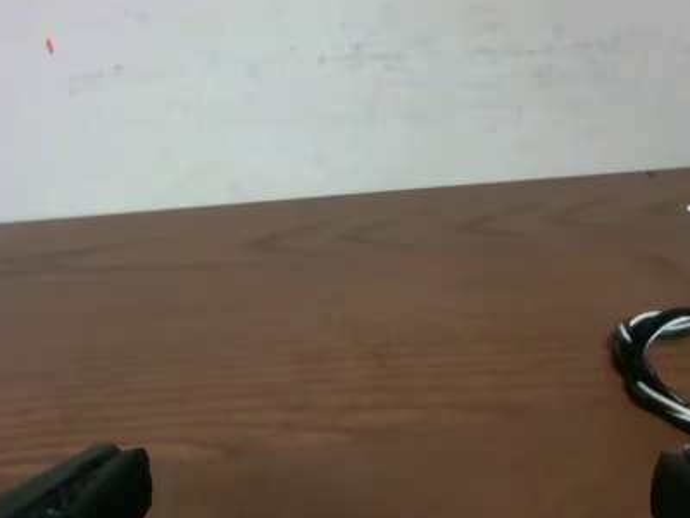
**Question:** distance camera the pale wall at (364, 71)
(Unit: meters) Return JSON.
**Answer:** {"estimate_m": 0.544}

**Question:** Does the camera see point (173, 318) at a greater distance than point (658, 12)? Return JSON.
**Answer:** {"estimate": false}

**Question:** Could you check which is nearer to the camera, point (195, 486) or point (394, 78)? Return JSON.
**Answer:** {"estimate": "point (195, 486)"}

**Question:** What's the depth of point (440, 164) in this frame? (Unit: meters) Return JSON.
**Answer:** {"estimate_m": 0.595}

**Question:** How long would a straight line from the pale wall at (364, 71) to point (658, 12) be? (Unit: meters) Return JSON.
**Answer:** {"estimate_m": 0.303}

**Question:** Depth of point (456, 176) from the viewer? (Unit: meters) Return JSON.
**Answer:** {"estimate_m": 0.603}

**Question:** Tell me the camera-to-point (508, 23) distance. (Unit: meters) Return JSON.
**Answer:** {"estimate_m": 0.533}

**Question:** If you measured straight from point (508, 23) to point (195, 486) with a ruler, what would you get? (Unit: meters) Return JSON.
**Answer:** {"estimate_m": 0.480}

